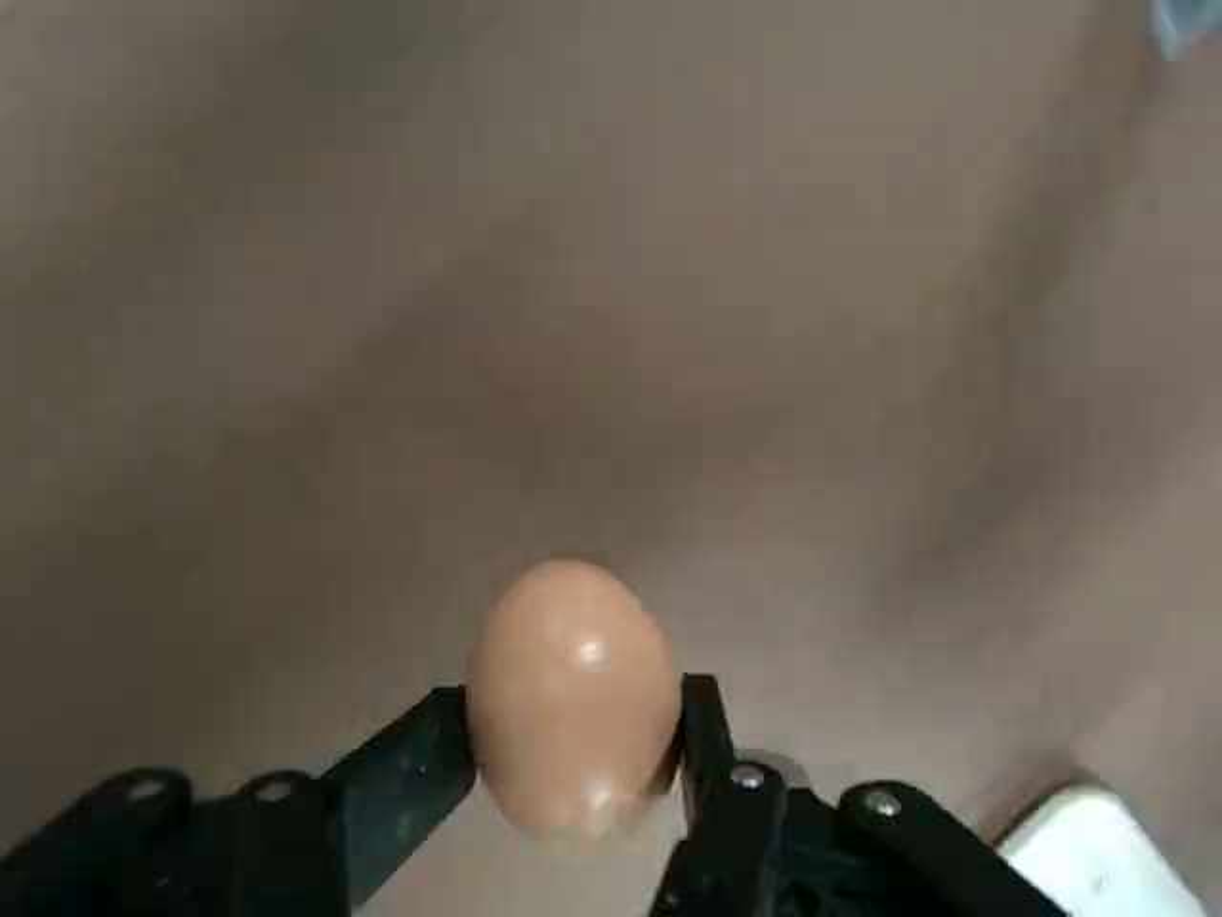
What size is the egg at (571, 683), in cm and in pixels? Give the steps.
Physical size ≈ 5.3 cm
Edge pixels: (563, 559), (583, 841)
Apparent size = √((583 - 563)² + (841 - 559)²) = 283 px
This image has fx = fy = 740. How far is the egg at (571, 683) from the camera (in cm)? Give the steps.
Depth = focal length · physical size / apparent size = 740 · 5.3 / 283 = 13.9 cm
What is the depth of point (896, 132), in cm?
28.2
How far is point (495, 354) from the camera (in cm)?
25.7
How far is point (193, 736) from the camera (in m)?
0.252
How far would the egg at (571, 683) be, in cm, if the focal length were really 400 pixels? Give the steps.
Depth = focal length · physical size / apparent size = 400 · 5.3 / 283 = 7.5 cm
